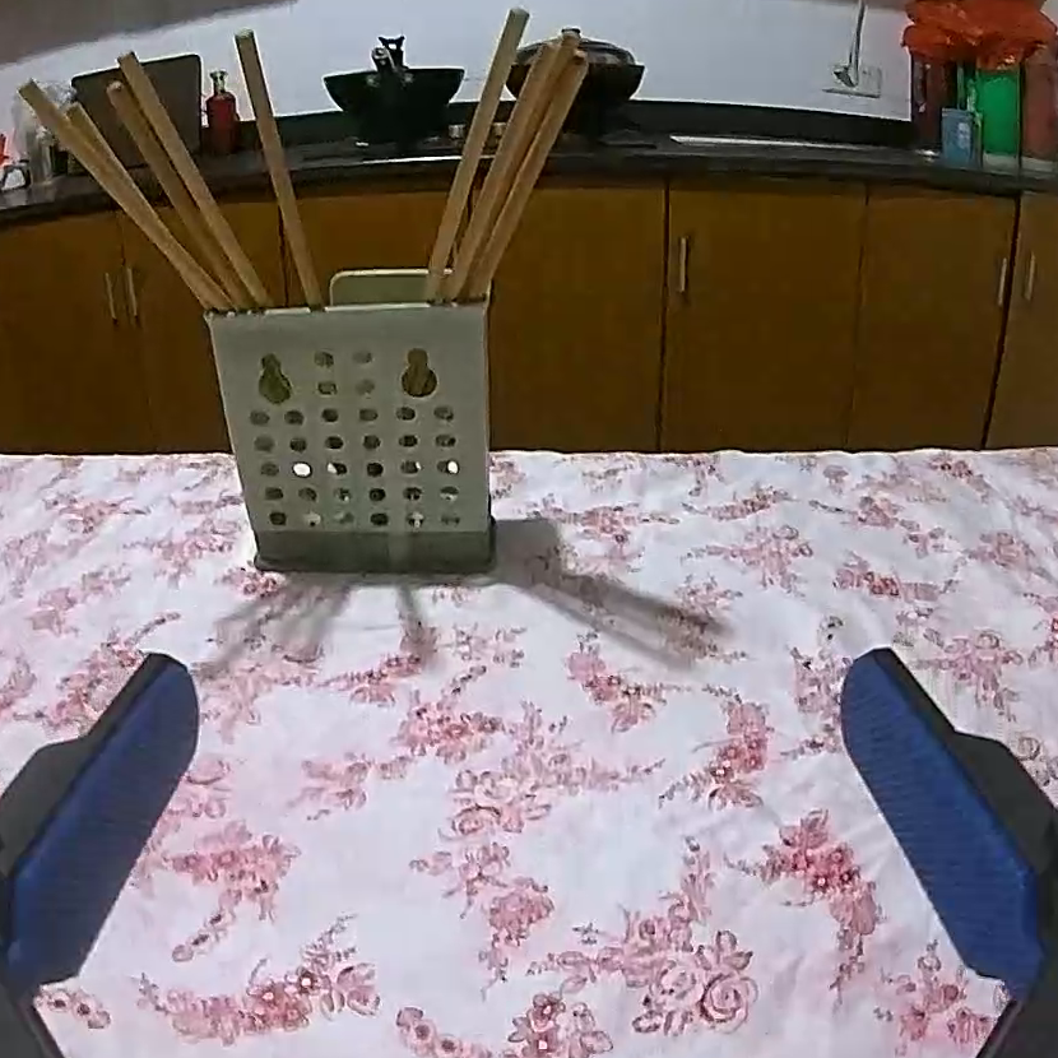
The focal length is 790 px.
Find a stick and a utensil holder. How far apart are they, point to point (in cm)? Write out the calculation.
Stick: pixel (437, 255), depth ≈ 32.4 cm
Utensil holder: pixel (360, 411), depth ≈ 36.7 cm
Gap across the image ≈ 7.6 cm
Depth gap = 36.7 - 32.4 = 4.3 cm
Distance = √(gap across the image² + depth gap²) = √(7.6² + 4.3²) = 8.7 cm
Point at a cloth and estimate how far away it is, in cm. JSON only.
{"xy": [523, 910], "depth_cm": 22.0}
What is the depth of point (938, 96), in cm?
169.8
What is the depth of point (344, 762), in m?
0.281
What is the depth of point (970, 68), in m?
1.629
